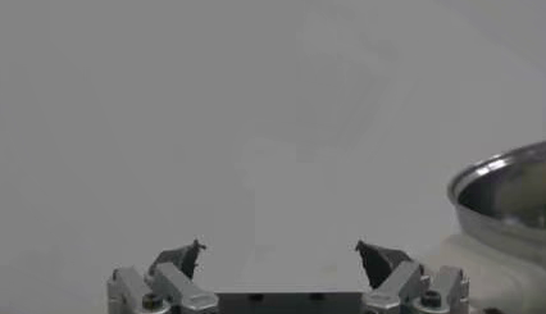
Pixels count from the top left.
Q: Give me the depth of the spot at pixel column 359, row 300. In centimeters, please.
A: About 17 centimeters
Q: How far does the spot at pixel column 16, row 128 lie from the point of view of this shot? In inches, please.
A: About 23 inches
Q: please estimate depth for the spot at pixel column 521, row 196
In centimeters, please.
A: About 39 centimeters
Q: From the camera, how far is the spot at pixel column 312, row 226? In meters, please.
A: About 0.65 meters
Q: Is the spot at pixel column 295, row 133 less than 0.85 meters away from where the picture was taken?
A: Yes
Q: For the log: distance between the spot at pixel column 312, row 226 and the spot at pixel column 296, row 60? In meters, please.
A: About 0.25 meters
